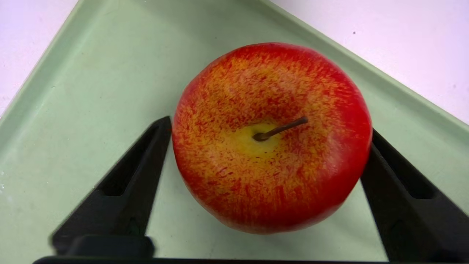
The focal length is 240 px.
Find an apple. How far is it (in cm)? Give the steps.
Position in the image: (271, 135)
Edges: (203, 206), (340, 69)
Apparent size = sqrt((340 - 203)**2 + (206 - 69)**2) = 194 px
Actual size ~ 6.9 cm
Distance = focal length * actual size / apparent size = 240 * 6.9 / 194 = 8.5 cm
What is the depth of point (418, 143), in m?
0.14
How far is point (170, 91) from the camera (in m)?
0.15
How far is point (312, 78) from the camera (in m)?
0.08
